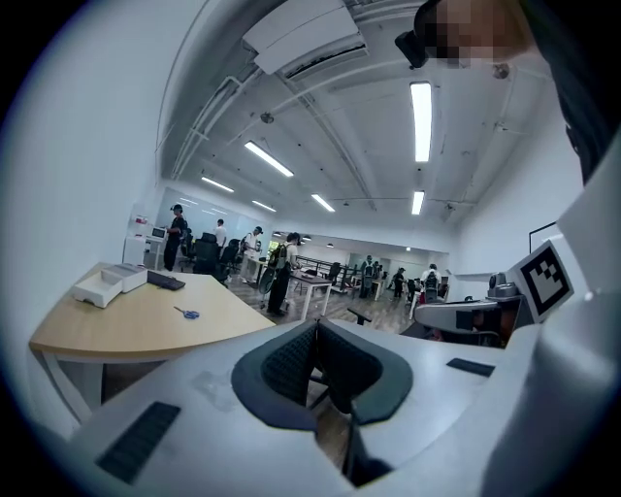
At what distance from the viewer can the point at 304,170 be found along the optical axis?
4.027 metres

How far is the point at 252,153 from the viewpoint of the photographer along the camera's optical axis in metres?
3.558

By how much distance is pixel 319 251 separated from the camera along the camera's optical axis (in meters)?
5.896

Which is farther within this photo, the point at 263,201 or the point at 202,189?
the point at 263,201

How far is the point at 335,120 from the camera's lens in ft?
6.576

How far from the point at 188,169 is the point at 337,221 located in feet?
18.821

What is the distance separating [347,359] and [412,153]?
3.389 m

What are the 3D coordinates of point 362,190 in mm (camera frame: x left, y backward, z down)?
(-1450, -4032, -1725)

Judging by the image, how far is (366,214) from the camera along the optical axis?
509.5 cm

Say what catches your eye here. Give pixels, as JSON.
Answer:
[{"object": "box", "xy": [110, 284]}]

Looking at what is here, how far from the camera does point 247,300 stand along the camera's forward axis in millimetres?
2711

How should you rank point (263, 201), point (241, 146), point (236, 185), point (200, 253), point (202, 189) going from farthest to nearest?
point (263, 201) → point (236, 185) → point (202, 189) → point (241, 146) → point (200, 253)

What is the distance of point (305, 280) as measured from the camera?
7.915 feet

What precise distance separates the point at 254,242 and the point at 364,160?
343.0 cm

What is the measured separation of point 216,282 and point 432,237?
18.273 feet

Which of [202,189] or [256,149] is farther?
[202,189]

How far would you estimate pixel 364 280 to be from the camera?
209.48 inches

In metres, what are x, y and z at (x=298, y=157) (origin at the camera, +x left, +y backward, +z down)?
(0.386, -3.483, -2.409)
